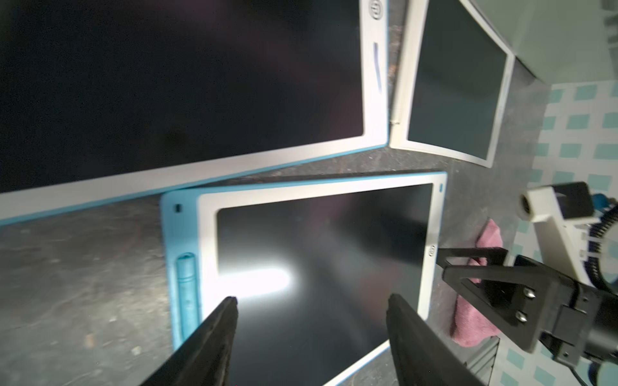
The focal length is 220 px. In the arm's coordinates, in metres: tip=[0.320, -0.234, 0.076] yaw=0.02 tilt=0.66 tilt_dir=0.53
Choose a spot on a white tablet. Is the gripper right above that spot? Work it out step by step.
White tablet: at (455, 63)
Spot straight below the gripper: (259, 254)
Error right in the picture ≈ 0.227 m
Error up in the picture ≈ 0.152 m
Picture right, in the arm's axes = (cos(yaw), sin(yaw)) = (cos(0.02), sin(0.02)) = (1.000, 0.020)
Picture up, in the arm's axes = (-sin(yaw), cos(yaw)) = (-0.020, 1.000)
Move = error right × picture right + error up × picture up = 0.227 × (1.000, 0.020) + 0.152 × (-0.020, 1.000) = (0.224, 0.157) m
Target = tip + move = (0.320, -0.234) + (0.224, 0.157) = (0.544, -0.077) m
Distance to move = √(0.224² + 0.157²) = 0.274 m
Lined up (within 0.02 m)? 0.274 ≥ 0.02, so no
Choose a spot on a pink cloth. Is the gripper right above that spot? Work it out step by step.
Pink cloth: at (473, 326)
Spot straight below the gripper: (259, 254)
Error right in the picture ≈ 0.324 m
Error up in the picture ≈ -0.187 m
Picture right, in the arm's axes = (cos(yaw), sin(yaw)) = (cos(0.02), sin(0.02)) = (1.000, 0.020)
Picture up, in the arm's axes = (-sin(yaw), cos(yaw)) = (-0.020, 1.000)
Move = error right × picture right + error up × picture up = 0.324 × (1.000, 0.020) + (-0.187) × (-0.020, 1.000) = (0.328, -0.181) m
Target = tip + move = (0.320, -0.234) + (0.328, -0.181) = (0.648, -0.415) m
Distance to move = √(0.328² + (-0.181)²) = 0.375 m
Lined up (within 0.02 m)? 0.375 ≥ 0.02, so no
